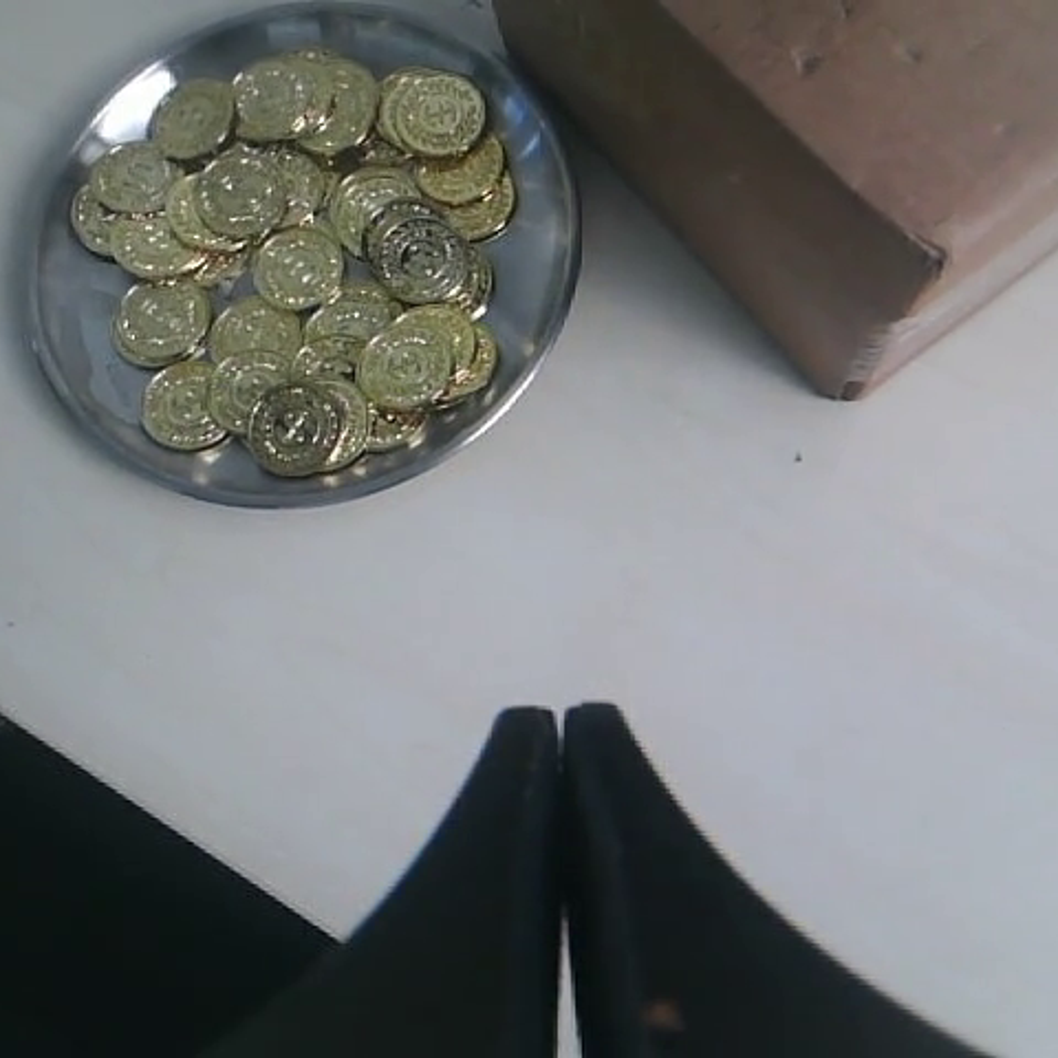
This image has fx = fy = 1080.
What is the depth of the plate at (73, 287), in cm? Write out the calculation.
Actual size: about 20.0 cm
Opposite edges: (27, 255), (578, 255)
Size in pixels = 578 - 27 = 551 px
Distance = focal length * actual size / size in pixels = 1080 * 20.0 / 551 = 39.2 cm
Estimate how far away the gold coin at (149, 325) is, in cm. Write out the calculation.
Actual size: about 3.4 cm
Opposite edges: (113, 325), (208, 325)
Size in pixels = 208 - 113 = 95 px
Distance = focal length * actual size / size in pixels = 1080 * 3.4 / 95 = 38.7 cm
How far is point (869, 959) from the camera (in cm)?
32.1
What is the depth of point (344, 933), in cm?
33.4
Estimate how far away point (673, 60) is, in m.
0.32
